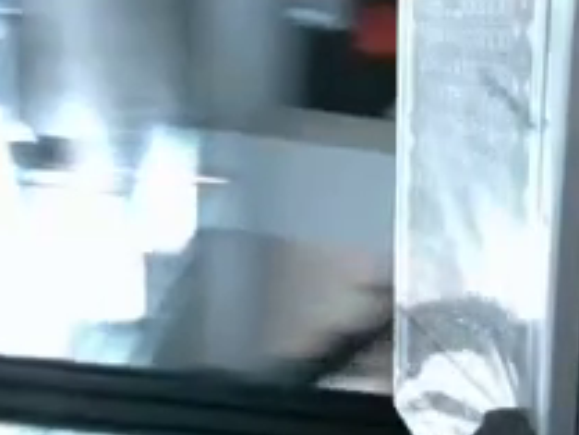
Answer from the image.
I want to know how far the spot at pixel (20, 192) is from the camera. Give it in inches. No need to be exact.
approx. 162 inches

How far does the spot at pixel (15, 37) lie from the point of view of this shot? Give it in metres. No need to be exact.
approx. 3.87 metres

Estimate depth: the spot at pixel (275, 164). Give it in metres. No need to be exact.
approx. 4.16 metres

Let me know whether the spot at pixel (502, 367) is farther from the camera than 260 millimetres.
no

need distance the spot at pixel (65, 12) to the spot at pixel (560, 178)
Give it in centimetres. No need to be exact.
approx. 392 centimetres

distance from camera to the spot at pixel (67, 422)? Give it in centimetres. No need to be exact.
approx. 58 centimetres

